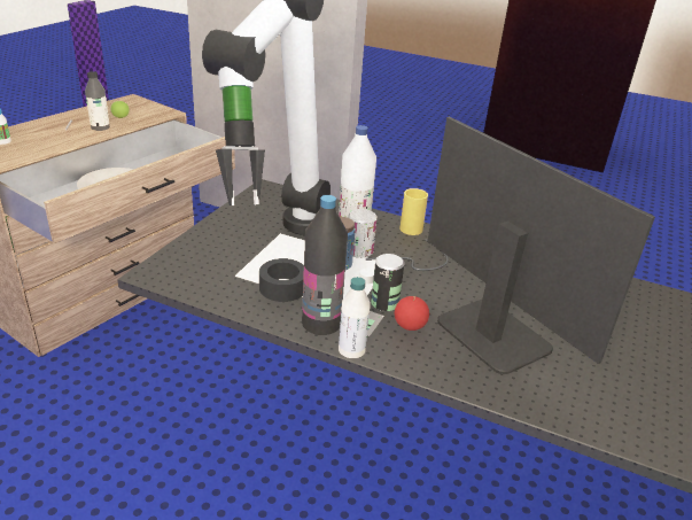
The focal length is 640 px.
farther from lens, the surface at x=125, y=471 or the surface at x=347, y=348 = the surface at x=125, y=471
the can located at x=387, y=281 depth value = 4.7 feet
distance the bottle located at x=324, y=270 to the surface at x=286, y=93 = 1.6 feet
the can located at x=387, y=281 → the surface at x=347, y=348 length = 0.6 feet
further back: the surface at x=228, y=251 or the bottle located at x=324, y=270 = the surface at x=228, y=251
